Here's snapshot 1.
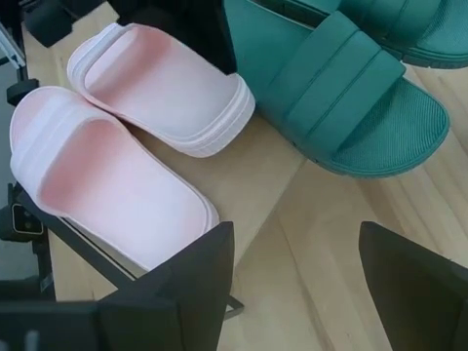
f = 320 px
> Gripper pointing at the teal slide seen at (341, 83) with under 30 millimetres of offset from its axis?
No
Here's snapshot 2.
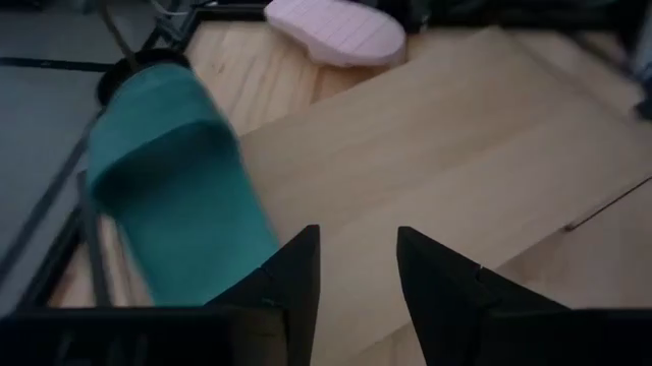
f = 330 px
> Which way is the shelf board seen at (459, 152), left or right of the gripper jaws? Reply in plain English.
For alignment with the shelf board seen at (459, 152), the direction of travel is right.
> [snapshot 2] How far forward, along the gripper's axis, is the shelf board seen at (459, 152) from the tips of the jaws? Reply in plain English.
Counting only the direction the gripper points, the shelf board seen at (459, 152) is ahead of the jaw tips by 164 millimetres.
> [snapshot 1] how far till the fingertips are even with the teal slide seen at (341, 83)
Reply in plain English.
Depth-wise, along the approach, the teal slide seen at (341, 83) lies in front of the fingers by 155 millimetres.
